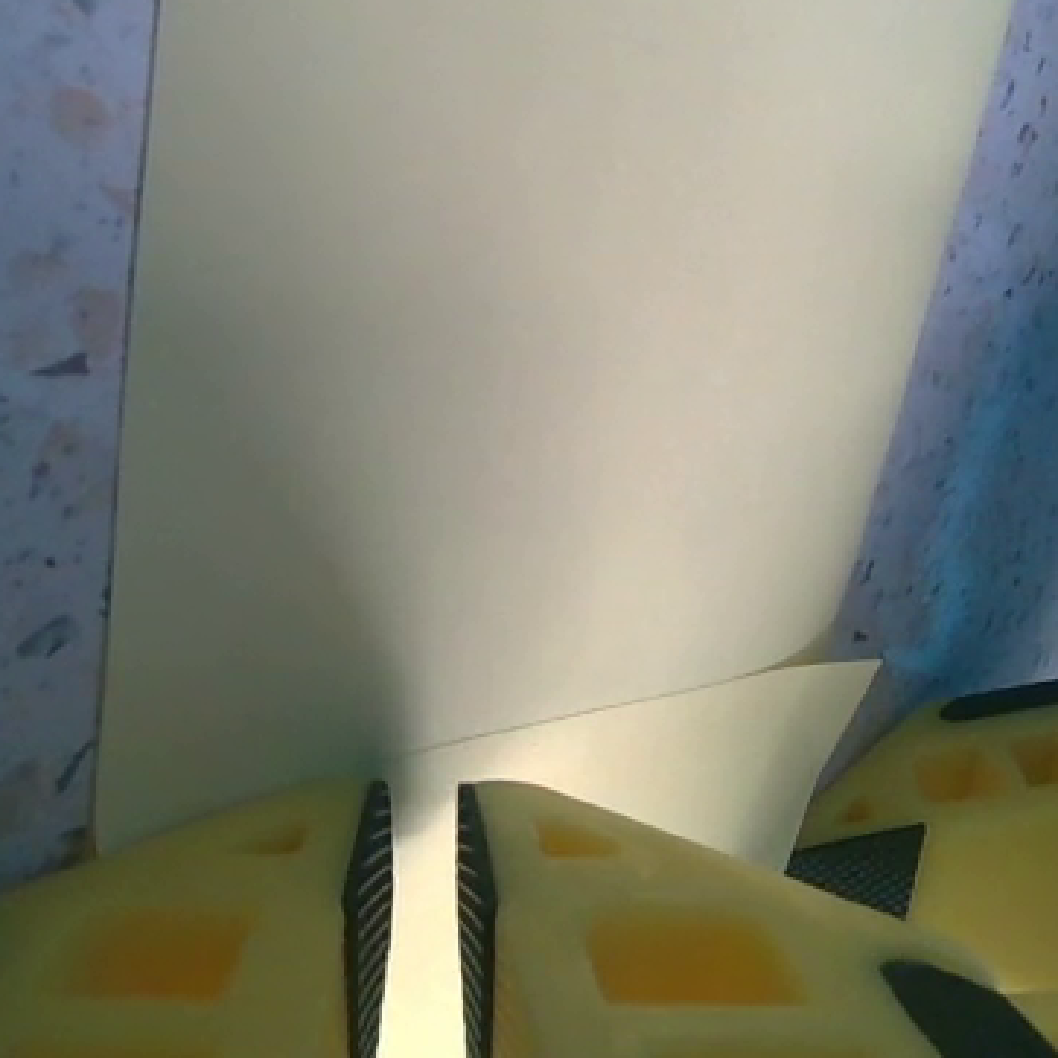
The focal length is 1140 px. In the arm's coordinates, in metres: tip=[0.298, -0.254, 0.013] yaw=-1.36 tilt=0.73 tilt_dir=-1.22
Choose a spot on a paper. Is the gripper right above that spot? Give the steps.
Paper: at (584, 30)
Spot straight below the gripper: (392, 809)
Error right in the image ≈ 0.018 m
Error up in the image ≈ 0.062 m
Image right, in the arm's axes = (cos(yaw), sin(yaw)) = (cos(-1.36), sin(-1.36)) = (0.209, -0.978)
Image up, in the arm's axes = (-sin(yaw), cos(yaw)) = (0.978, 0.209)
Move = error right * image right + error up * image up = 0.018 * (0.209, -0.978) + 0.062 * (0.978, 0.209) = (0.064, -0.005) m
Target = tip + move = (0.298, -0.254) + (0.064, -0.005) = (0.362, -0.259) m
Length of the move = sqrt(0.064^2 + (-0.005)^2) = 0.064 m
Lined up (within 0.02 m)? 0.064 >= 0.02, so no
